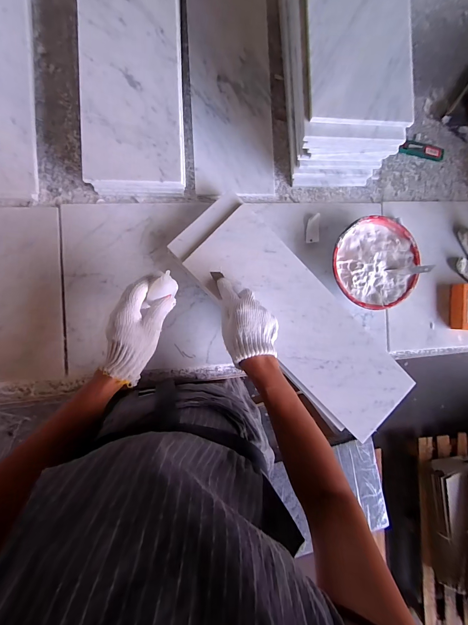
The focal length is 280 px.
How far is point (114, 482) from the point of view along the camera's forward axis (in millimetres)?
225

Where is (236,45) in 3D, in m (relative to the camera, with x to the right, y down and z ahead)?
(0.006, -0.514, 0.534)

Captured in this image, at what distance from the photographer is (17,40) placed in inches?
18.66

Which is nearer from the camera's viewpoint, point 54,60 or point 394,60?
point 394,60

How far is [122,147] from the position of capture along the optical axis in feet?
1.44

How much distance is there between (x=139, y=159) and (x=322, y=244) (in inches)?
14.10

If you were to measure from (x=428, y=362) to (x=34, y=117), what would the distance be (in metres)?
1.75

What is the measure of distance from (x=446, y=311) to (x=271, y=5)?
70.8cm

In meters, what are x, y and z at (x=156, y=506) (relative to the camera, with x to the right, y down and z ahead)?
(-0.057, 0.142, 0.203)

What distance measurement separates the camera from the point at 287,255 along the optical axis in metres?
0.49

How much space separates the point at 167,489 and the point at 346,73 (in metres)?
0.55

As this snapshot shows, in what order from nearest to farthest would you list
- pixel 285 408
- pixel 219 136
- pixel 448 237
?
pixel 285 408
pixel 219 136
pixel 448 237

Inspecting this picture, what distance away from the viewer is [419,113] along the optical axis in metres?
0.60

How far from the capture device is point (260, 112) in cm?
53.8

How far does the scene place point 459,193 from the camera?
23.71 inches

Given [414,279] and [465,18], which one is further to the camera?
[465,18]

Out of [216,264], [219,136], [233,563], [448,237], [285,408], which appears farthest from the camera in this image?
[448,237]

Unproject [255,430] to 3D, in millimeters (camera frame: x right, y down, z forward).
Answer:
(34, 188, 441)

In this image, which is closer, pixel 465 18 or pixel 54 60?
pixel 54 60

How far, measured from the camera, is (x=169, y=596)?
0.528 feet

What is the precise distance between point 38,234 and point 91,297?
14.2cm

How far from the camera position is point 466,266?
1.881 ft

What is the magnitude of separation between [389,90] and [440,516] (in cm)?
156.5
